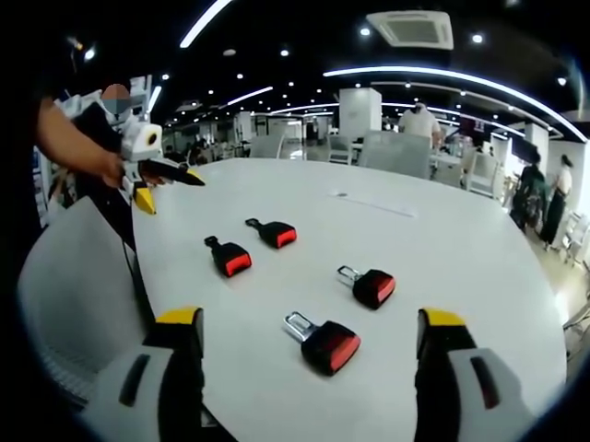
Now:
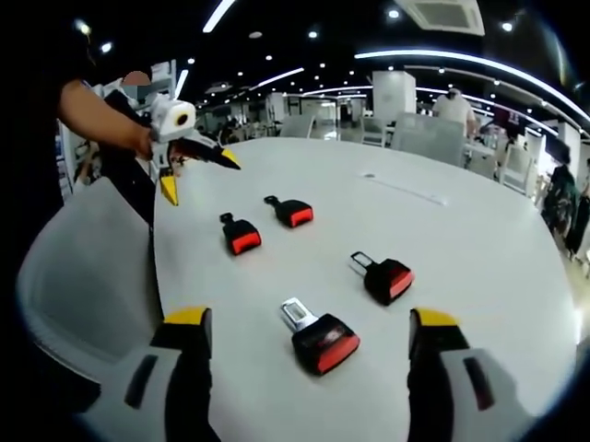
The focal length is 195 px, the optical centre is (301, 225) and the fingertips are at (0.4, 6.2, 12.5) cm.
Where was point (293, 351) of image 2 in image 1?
[302, 357]
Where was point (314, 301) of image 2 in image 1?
[312, 312]
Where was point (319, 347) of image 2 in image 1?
[329, 349]
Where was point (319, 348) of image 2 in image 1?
[329, 350]
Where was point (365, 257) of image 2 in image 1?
[350, 270]
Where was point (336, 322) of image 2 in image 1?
[338, 327]
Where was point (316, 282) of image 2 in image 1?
[310, 295]
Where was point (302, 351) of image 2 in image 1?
[313, 355]
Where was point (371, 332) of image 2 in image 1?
[367, 334]
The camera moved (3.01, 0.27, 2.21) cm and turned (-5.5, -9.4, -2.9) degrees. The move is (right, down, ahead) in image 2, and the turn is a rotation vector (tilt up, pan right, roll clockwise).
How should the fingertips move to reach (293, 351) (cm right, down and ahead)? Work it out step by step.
Same point in image 1: (302, 357)
Lens distortion: large, but it has little effect on this depth
Without the rotation = (302, 357) rotated by (5.5, 9.4, 2.9) degrees = (327, 333)
Parallax in x = 327 − 293 = 34 px
Pixels from centre = 327 − 301 = 26 px
Depth = (focal length × move right − pixels from centre × move ahead) ÷ parallax = (195 × 3.01 − 26 × 2.21) ÷ 34 = (586.95 − 57.46) ÷ 34 = 529.49 ÷ 34 = 15.6 cm
Right of the camera ≈ -0.8 cm
Down from the camera ≈ 11.8 cm
Offset = (right, down, depth) − fingertips = (-0.8, 11.8, 15.6) − (0.4, 6.2, 12.5) = (-1.2, 5.6, 3.1) cm
Is that point where the fingertips would close? no
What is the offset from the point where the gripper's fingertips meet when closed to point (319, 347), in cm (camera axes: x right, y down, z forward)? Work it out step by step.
Same point in image 1: (329, 349)
Lens distortion: large, but it has little effect on this depth
Without the rotation = (329, 349) rotated by (5.5, 9.4, 2.9) degrees = (354, 330)
Parallax in x = 354 − 319 = 35 px
Pixels from centre = 354 − 301 = 53 px
Depth = (focal length × move right − pixels from centre × move ahead) ÷ parallax = (195 × 3.01 − 53 × 2.21) ÷ 35 = (586.95 − 117.13) ÷ 35 = 469.82 ÷ 35 = 13.4 cm
Right of the camera ≈ 1.4 cm
Down from the camera ≈ 9.8 cm
Offset = (right, down, depth) − fingertips = (1.4, 9.8, 13.4) − (0.4, 6.2, 12.5) = (1.0, 3.6, 0.9) cm
Is that point where the fingertips would close? no
